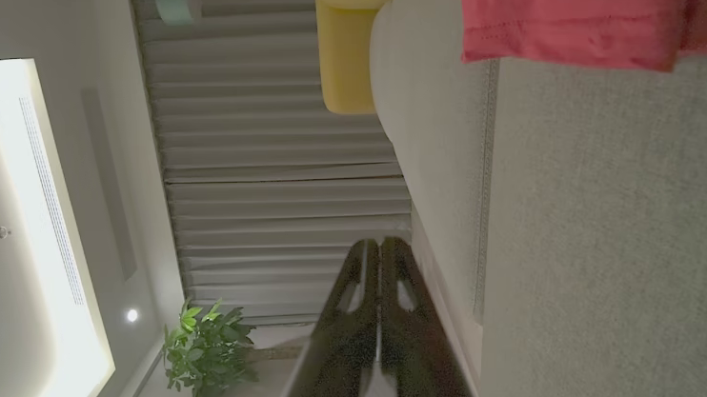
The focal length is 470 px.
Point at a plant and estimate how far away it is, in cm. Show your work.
Position in the image: (207, 346)
Endpoints: (164, 364), (247, 354)
Apparent size = sqrt((247 - 164)^2 + (364 - 354)^2) = 84 px
Physical size ≈ 59.3 cm
Depth = focal length * physical size / apparent size = 470 * 59.3 / 84 = 331.8 cm
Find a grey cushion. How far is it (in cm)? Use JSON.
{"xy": [435, 93], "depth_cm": 66.9}
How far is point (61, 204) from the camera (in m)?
2.974
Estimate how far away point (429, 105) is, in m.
0.723
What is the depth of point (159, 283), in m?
4.121
